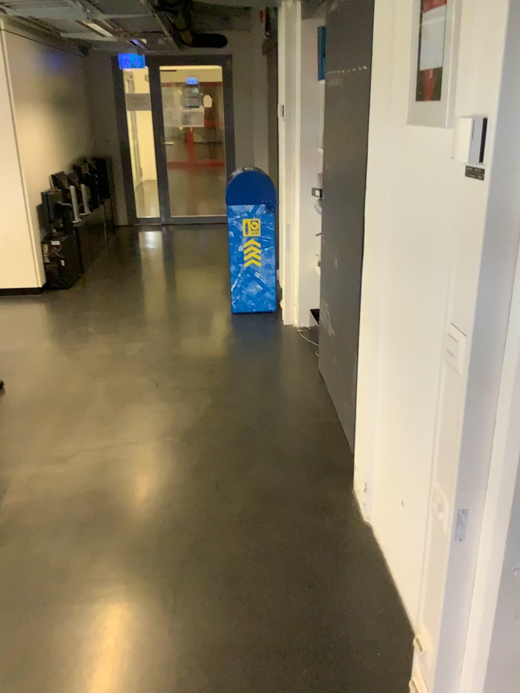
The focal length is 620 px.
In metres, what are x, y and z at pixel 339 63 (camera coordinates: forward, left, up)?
(3.12, -0.40, 1.44)

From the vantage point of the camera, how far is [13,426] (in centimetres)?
321

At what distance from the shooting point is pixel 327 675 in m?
1.81

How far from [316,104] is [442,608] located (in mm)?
3369

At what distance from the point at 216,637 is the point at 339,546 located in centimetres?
59

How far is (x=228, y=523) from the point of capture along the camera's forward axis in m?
2.47

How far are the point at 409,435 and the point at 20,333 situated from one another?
11.1ft

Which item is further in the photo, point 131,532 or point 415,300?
point 131,532

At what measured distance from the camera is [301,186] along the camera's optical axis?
4328mm

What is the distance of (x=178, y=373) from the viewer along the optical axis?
149 inches

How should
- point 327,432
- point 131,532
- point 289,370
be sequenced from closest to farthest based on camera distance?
1. point 131,532
2. point 327,432
3. point 289,370

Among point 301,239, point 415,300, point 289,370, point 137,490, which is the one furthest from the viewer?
point 301,239

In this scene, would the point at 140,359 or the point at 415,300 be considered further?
the point at 140,359

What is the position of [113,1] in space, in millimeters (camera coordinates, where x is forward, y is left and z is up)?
(3708, 880, 2076)

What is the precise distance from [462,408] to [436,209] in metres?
0.53

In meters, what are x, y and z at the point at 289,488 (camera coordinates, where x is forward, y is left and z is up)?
(2.69, -0.13, -0.61)

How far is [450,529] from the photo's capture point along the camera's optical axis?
4.43 feet

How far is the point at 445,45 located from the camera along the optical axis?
1422mm

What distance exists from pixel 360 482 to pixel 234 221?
8.62ft

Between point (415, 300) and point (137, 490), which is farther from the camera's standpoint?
point (137, 490)

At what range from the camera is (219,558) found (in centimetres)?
228

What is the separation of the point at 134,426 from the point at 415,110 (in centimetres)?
215

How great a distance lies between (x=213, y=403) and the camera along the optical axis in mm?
3440
